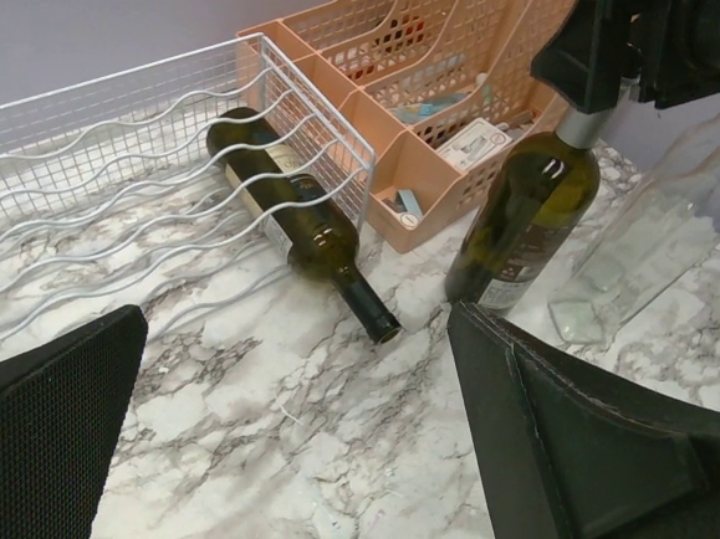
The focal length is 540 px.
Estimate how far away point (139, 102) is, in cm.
67.4
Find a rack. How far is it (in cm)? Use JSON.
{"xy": [49, 203], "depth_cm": 58.3}
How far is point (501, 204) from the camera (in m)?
0.380
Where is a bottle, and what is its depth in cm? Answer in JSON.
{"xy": [672, 225], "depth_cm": 41.1}
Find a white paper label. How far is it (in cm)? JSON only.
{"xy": [481, 140], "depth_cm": 62.2}
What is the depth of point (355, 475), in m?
0.447
